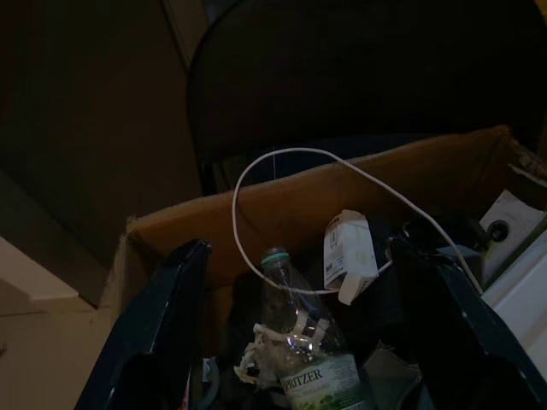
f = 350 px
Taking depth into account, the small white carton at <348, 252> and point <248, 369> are 15.2 cm apart.
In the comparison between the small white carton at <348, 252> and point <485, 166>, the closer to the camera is the small white carton at <348, 252>.
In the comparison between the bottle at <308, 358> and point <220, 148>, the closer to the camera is the bottle at <308, 358>.
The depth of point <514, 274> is 29.0 cm.
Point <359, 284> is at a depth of 31.4 cm.
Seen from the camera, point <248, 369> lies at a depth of 34.1 cm.
